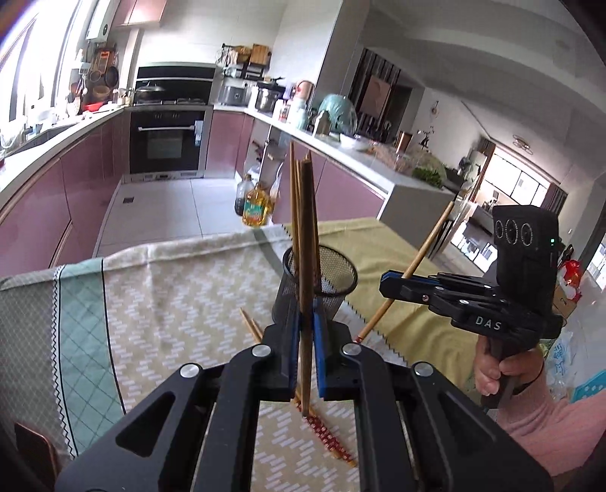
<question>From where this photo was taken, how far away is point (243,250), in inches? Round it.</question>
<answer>15 in</answer>
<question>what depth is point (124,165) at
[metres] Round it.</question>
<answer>1.65 m</answer>
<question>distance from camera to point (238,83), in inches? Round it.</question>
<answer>85 in</answer>
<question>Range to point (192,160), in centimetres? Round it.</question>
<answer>207 cm</answer>
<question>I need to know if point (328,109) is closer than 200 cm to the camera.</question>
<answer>yes</answer>
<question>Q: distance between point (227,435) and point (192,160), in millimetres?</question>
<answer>2482 mm</answer>
